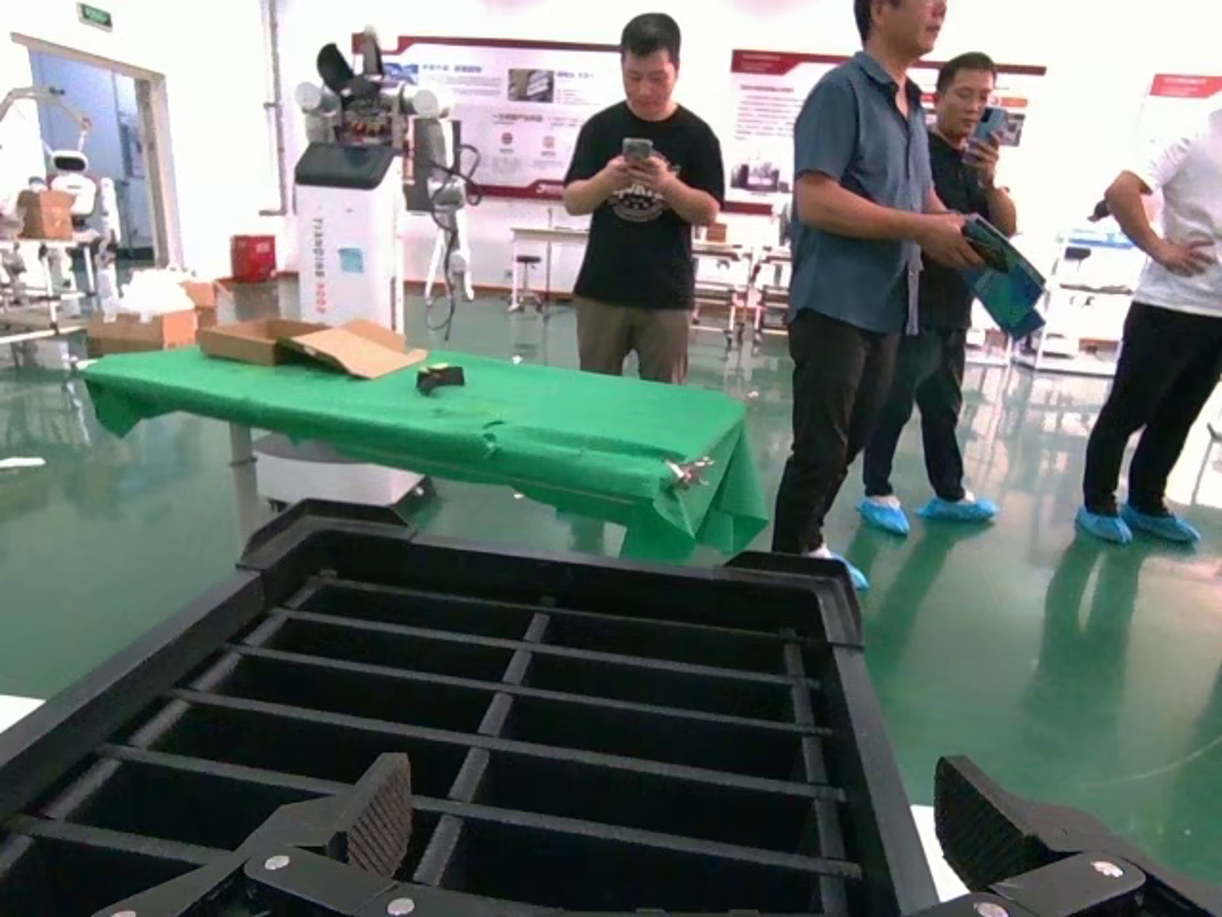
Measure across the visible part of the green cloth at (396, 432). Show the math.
Actual span ≈ 131.0 cm
Edges: (90, 388), (759, 486)
Span in the image = √((759 - 90)² + (486 - 388)²) = 676 px
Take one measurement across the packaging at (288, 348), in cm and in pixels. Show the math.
Actual span ≈ 41.8 cm
Edges: (201, 348), (407, 348)
Span in the image = 407 - 201 = 206 px
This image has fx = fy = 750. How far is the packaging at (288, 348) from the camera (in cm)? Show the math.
Distance from the camera = focal length × actual span / span in the image = 750 × 41.8 / 206 = 152.2 cm
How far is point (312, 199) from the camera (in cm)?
227.1
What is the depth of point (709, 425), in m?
1.315
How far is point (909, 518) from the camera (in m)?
2.923
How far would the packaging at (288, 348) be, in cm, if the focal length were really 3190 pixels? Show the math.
Distance from the camera = focal length × actual span / span in the image = 3190 × 41.8 / 206 = 647.3 cm
